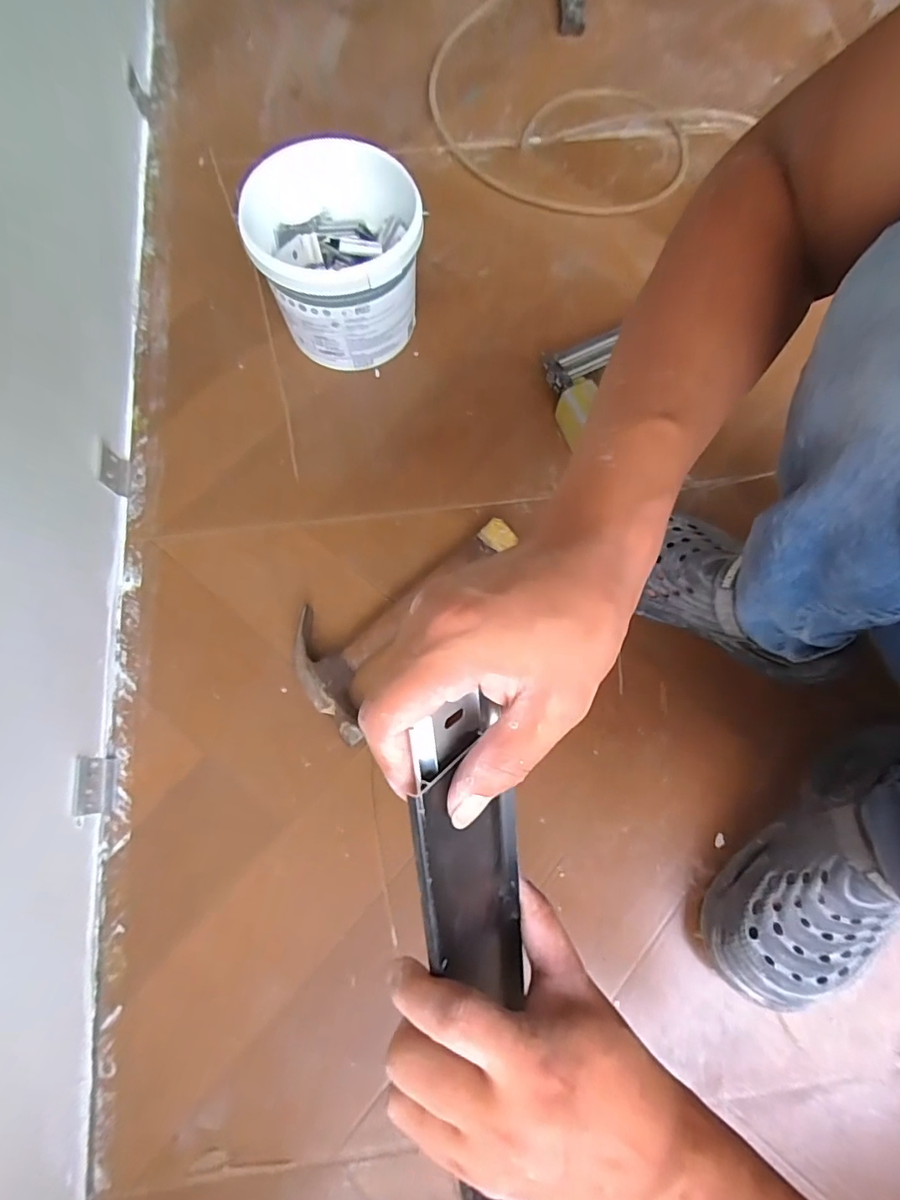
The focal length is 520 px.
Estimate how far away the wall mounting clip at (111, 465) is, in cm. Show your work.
Edge pixels: (100, 440), (127, 498)
Physical span ≈ 7.5 cm
Span in the image = sqrt((127 - 100)^2 + (498 - 440)^2) = 64 px
Distance = focal length * physical span / span in the image = 520 * 7.5 / 64 = 60.9 cm
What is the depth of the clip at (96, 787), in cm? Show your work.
Edge pixels: (95, 756), (92, 816)
Physical span ≈ 6.0 cm
Span in the image = sqrt((95 - 92)^2 + (816 - 756)^2) = 60 px
Distance = focal length * physical span / span in the image = 520 * 6.0 / 60 = 52.0 cm
